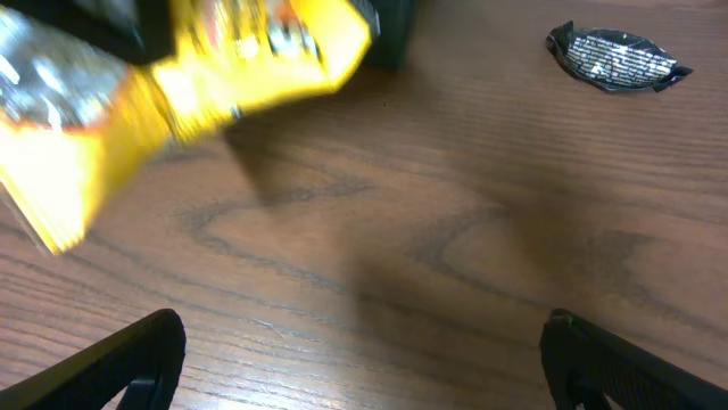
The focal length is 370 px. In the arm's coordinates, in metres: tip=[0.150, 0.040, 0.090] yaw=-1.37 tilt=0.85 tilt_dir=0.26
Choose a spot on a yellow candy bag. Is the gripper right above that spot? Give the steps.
Yellow candy bag: at (94, 112)
Where the gripper would land: (373, 352)
Gap right in the image ≈ -0.084 m
Gap up in the image ≈ 0.066 m
Image right, in the arm's axes = (cos(yaw), sin(yaw)) = (cos(-1.37), sin(-1.37)) = (0.199, -0.980)
Image up, in the arm's axes = (-sin(yaw), cos(yaw)) = (0.980, 0.199)
Move = gap right * image right + gap up * image up = -0.084 * (0.199, -0.980) + 0.066 * (0.980, 0.199) = (0.048, 0.095) m
Target = tip + move = (0.150, 0.040) + (0.048, 0.095) = (0.198, 0.135) m
Distance to move = sqrt(0.048^2 + 0.095^2) = 0.106 m
Lined up (within 0.02 m)? 0.106 >= 0.02, so no
